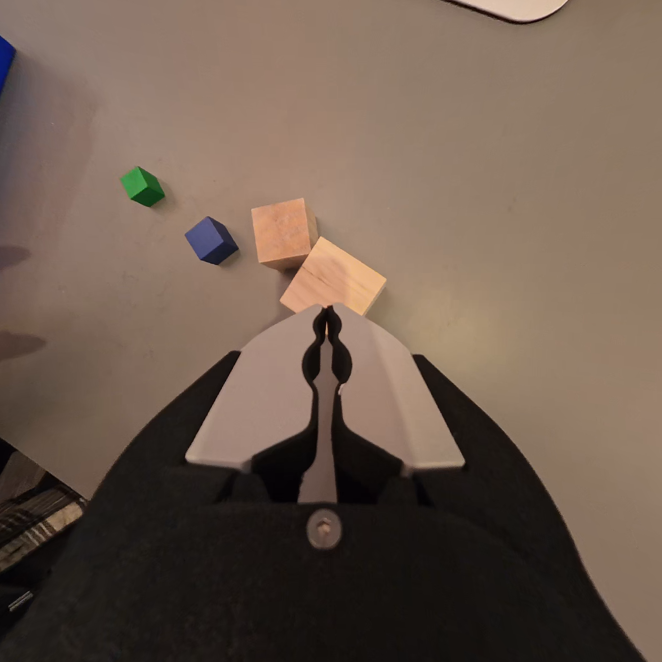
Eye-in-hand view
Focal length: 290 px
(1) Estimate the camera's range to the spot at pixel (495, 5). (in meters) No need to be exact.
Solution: 0.20
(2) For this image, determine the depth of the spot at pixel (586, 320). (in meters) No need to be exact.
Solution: 0.21
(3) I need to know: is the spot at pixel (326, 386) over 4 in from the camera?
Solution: Yes.
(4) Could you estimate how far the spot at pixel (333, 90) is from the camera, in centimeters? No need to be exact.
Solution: 23
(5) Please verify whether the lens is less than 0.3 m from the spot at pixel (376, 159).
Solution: Yes.
